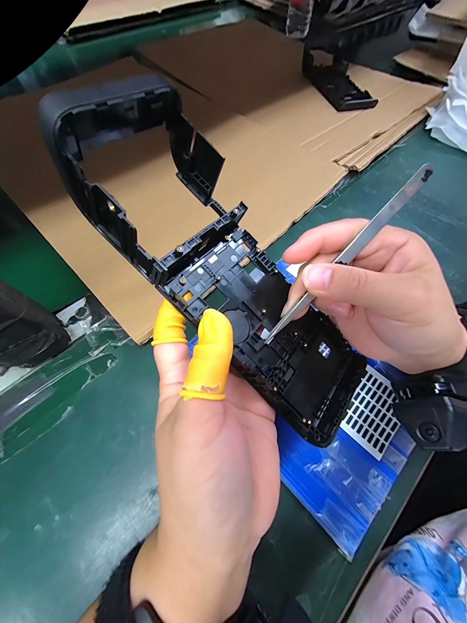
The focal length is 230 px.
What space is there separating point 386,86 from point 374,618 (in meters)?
0.833

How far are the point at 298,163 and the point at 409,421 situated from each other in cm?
37.4

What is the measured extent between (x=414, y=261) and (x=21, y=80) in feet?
5.525

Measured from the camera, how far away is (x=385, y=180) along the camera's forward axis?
367 millimetres

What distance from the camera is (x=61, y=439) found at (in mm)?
200

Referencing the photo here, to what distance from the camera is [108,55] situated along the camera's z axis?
704 millimetres

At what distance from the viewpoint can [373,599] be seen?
6.72 inches

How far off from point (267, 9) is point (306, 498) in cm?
136.6

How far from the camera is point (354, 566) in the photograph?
16.7cm

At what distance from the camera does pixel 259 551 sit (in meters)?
0.169

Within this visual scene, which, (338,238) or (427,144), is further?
(427,144)

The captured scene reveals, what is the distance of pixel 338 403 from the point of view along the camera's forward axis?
0.505ft

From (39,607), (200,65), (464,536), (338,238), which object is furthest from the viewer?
(200,65)

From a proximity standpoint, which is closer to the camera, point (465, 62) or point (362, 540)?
point (362, 540)

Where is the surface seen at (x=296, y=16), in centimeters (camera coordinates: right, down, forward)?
(17.2, -81.0, 63.3)

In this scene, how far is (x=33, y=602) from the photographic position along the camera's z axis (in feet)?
0.520

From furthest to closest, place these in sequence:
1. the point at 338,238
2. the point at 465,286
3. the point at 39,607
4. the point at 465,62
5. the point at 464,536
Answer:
the point at 465,62 → the point at 465,286 → the point at 464,536 → the point at 39,607 → the point at 338,238

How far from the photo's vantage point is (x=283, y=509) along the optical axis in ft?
0.599

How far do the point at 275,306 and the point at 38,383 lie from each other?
23.4cm

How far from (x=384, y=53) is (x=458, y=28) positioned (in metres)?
0.472

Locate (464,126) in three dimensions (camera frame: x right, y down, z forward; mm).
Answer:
(398, -319, 397)

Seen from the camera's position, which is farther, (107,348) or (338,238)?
(107,348)

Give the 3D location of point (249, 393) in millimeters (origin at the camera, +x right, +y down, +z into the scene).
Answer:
(10, 52, 145)
